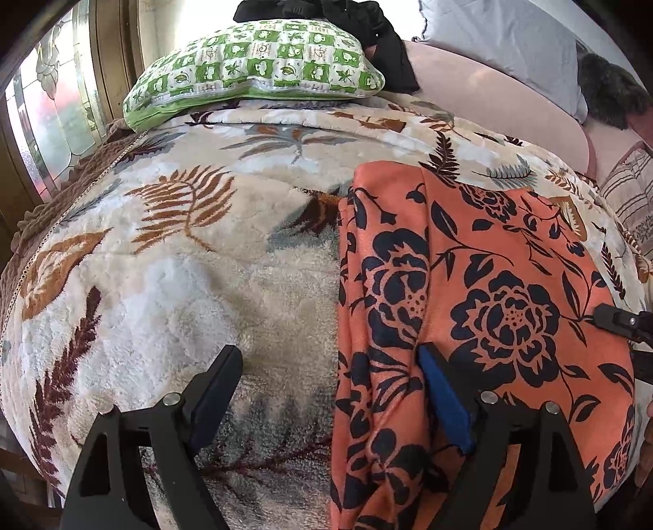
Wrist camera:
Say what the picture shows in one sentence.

Two black grippers reach over a bed with a leaf-patterned blanket and an orange cloth with dark floral designs.

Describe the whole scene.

A bed is covered with a cream blanket printed with leaves, and an orange cloth with dark flowers lies on the right. A green and white patterned pillow sits at the back, near a dark garment and other pillows. Two black grippers extend in from the bottom and right, and a patterned glass panel is visible at the upper left.

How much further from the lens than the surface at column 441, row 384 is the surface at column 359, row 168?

2.9 inches.

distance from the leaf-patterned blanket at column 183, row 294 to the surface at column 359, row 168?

5.4 inches.

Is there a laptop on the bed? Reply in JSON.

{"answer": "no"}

